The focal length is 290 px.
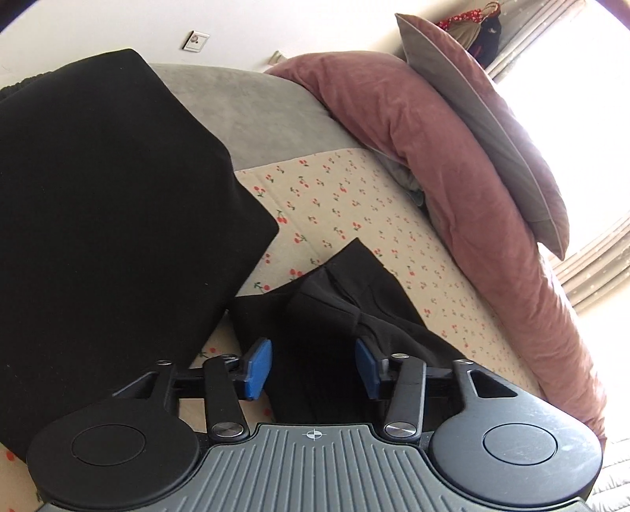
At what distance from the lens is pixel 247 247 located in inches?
9.15

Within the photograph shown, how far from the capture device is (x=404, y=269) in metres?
0.43

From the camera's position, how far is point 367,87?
1.709ft

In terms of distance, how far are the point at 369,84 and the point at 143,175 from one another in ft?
1.75

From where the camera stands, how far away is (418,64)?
0.57 meters

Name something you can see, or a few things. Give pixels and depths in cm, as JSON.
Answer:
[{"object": "grey pillow", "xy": [491, 130], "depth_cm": 52.9}, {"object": "rumpled pink duvet", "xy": [433, 157], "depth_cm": 51.4}, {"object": "broad folded black panel", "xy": [98, 217], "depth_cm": 13.9}, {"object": "cherry-print cloth", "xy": [335, 205], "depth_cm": 39.6}]

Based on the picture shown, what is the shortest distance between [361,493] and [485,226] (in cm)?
59.8

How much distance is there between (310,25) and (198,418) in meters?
1.66

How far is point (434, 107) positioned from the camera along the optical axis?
52.2cm

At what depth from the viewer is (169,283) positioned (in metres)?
0.17

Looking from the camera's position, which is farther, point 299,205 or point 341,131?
point 341,131

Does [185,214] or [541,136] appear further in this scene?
[541,136]

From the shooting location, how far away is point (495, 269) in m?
0.53

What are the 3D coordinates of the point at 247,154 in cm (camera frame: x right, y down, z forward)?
(-8.2, -14.4, 32.9)

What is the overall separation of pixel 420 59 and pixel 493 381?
757mm

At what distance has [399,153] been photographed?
0.55 meters

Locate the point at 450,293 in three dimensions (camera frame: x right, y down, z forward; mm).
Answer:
(245, 36, 494)

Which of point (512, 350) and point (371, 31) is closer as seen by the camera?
point (512, 350)
